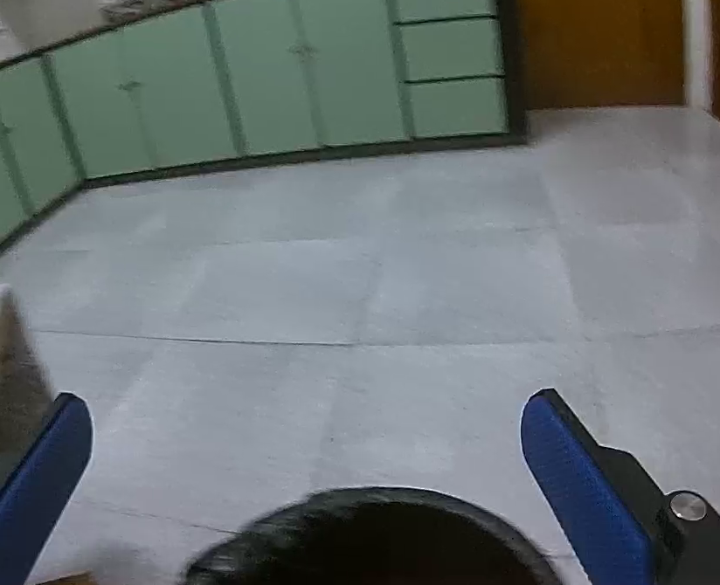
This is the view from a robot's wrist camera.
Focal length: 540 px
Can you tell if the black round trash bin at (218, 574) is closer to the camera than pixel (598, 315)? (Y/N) Y.
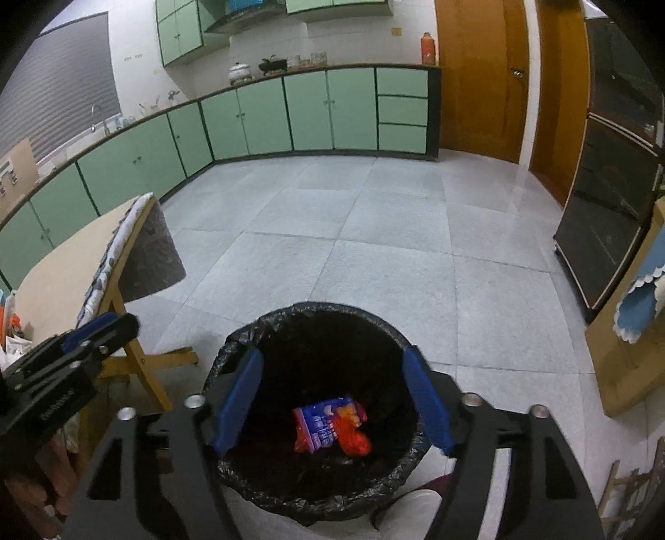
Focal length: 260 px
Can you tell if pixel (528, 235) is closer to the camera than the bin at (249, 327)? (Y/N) N.
